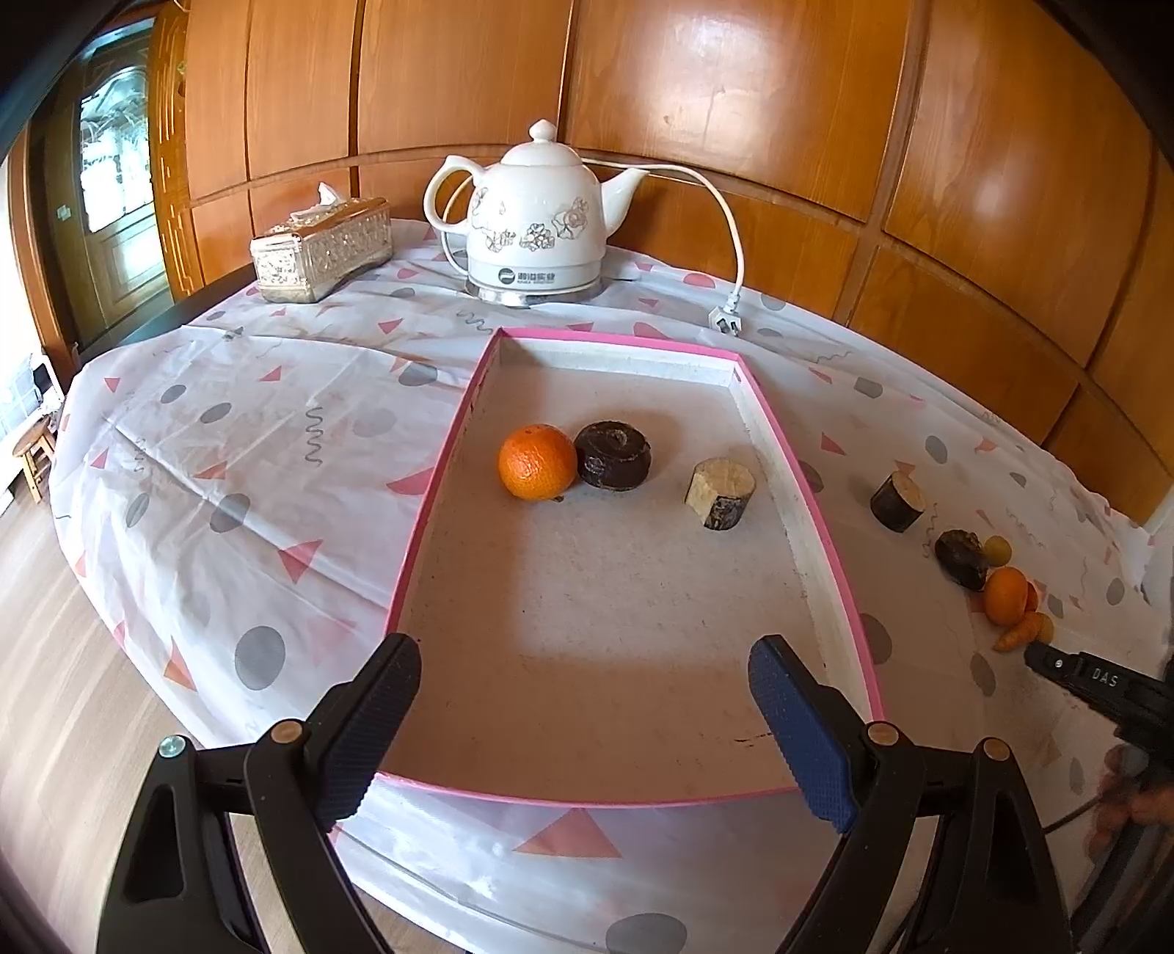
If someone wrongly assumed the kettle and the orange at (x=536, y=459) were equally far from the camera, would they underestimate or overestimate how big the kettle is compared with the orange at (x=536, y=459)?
underestimate
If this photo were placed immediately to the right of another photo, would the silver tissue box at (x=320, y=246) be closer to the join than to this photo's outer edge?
yes
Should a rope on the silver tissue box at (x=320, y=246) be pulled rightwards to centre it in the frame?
yes
